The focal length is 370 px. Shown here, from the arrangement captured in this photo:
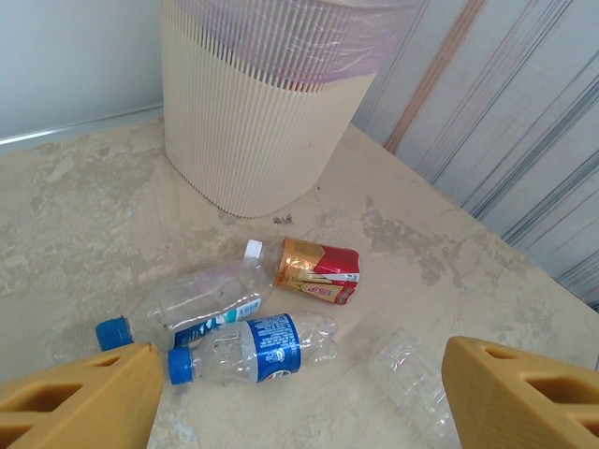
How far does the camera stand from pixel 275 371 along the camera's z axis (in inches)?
12.82

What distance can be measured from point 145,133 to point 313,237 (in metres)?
0.295

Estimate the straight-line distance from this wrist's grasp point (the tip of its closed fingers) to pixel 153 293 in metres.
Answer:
0.275

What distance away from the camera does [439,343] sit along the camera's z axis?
447mm

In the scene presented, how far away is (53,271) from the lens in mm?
366

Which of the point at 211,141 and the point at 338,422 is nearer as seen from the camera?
the point at 338,422

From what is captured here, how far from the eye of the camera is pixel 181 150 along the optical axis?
1.516 feet

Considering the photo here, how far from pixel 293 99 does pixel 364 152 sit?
15.00 inches

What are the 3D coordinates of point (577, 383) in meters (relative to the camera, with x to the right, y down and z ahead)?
(0.053, 0.030, 0.068)

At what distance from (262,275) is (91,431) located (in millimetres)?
313

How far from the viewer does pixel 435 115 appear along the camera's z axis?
69.8cm

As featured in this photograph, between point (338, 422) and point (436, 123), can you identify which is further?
point (436, 123)

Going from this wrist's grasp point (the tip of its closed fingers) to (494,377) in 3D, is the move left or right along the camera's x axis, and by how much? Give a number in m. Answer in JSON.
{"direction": "right", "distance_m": 0.038}

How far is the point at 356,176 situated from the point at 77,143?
16.72 inches

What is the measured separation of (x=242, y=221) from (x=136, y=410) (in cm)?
40.6

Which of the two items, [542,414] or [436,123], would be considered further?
[436,123]

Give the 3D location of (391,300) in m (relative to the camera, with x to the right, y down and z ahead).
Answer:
(0.124, 0.101, 0.470)

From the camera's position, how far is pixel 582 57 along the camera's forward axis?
526 millimetres

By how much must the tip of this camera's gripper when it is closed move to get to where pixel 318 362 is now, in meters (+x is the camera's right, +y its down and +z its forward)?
(0.021, 0.100, 0.255)

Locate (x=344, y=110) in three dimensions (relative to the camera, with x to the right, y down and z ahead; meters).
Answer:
(0.051, -0.117, 0.382)

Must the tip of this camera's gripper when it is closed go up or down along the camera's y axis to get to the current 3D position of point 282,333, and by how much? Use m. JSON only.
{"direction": "down", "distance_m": 0.067}

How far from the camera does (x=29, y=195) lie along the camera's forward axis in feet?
1.367

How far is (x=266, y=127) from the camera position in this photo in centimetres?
35.9

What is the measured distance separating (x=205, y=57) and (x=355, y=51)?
5.41 inches

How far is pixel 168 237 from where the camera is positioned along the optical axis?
43.5 cm

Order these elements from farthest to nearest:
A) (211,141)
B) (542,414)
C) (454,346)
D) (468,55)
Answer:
1. (468,55)
2. (211,141)
3. (454,346)
4. (542,414)

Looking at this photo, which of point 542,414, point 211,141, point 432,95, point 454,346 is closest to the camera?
point 542,414
